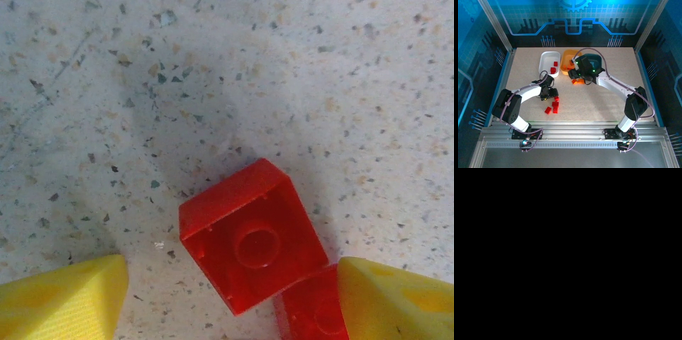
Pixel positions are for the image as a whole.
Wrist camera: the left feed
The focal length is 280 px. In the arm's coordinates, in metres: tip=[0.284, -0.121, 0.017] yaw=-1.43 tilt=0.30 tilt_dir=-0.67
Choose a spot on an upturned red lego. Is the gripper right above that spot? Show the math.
Upturned red lego: at (251, 235)
Spot straight below the gripper: (231, 270)
Error right in the image ≈ 0.002 m
Error up in the image ≈ 0.021 m
Image right, in the arm's axes = (cos(yaw), sin(yaw)) = (cos(-1.43), sin(-1.43)) = (0.140, -0.990)
Image up, in the arm's axes = (-sin(yaw), cos(yaw)) = (0.990, 0.140)
Move = error right × image right + error up × image up = 0.002 × (0.140, -0.990) + 0.021 × (0.990, 0.140) = (0.021, 0.001) m
Target = tip + move = (0.284, -0.121) + (0.021, 0.001) = (0.305, -0.120) m
Distance to move = √(0.021² + 0.001²) = 0.021 m
Lined up (within 0.02 m)? 0.021 ≥ 0.02, so no
